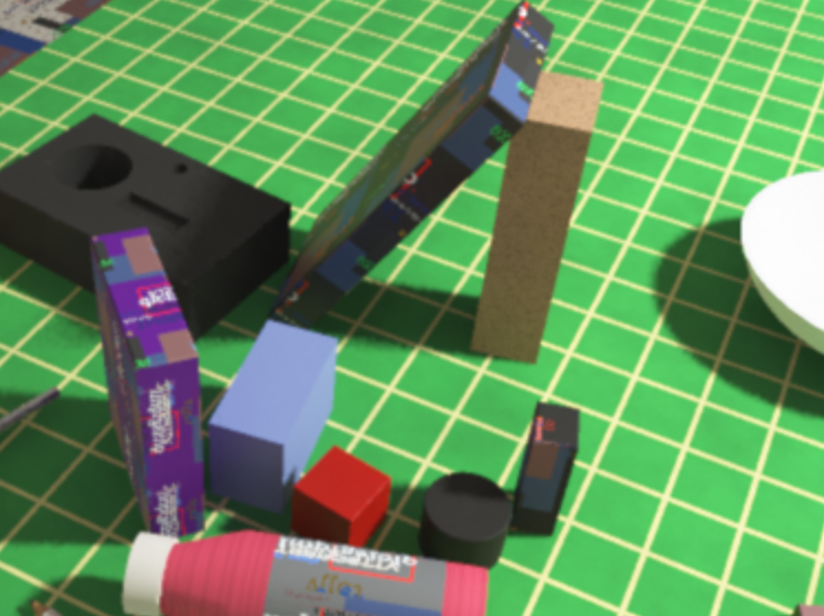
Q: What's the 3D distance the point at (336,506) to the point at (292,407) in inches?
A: 2
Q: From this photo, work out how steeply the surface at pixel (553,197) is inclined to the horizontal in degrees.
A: 90
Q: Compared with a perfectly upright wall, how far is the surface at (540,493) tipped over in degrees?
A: 0
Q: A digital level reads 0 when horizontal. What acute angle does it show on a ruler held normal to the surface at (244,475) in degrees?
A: 0
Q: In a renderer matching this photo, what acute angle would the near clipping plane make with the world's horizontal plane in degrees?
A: 49
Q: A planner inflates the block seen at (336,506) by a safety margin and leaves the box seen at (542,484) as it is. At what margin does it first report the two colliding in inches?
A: 2
